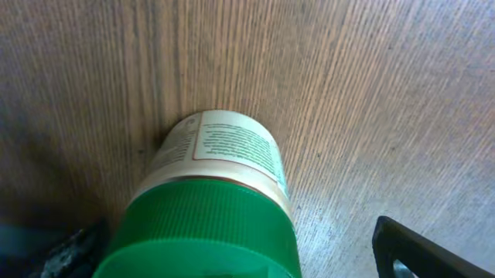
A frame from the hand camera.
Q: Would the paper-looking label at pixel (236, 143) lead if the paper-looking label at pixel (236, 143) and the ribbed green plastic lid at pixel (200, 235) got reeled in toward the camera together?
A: no
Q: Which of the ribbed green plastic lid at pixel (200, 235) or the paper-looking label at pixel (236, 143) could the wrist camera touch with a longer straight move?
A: the paper-looking label
